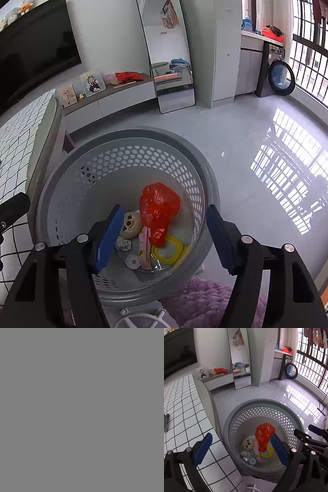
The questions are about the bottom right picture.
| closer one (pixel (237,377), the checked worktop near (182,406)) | The checked worktop near (182,406) |
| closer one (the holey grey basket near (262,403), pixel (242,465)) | Pixel (242,465) |
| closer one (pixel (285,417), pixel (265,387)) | Pixel (285,417) |
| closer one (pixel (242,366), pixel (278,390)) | Pixel (242,366) |
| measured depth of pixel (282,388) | 1.8 meters |
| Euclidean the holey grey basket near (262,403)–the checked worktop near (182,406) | 0.3 meters |
